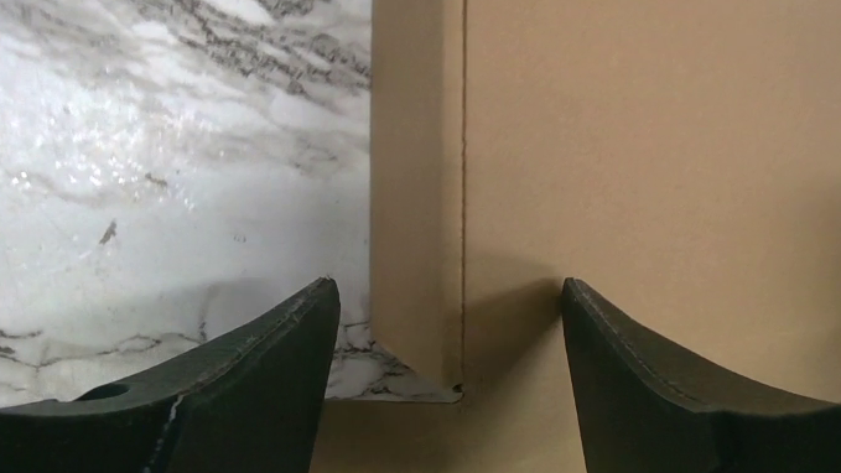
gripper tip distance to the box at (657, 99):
3.4 inches
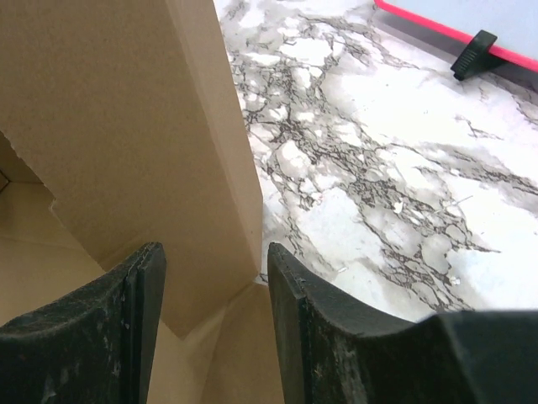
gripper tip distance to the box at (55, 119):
3.0 inches
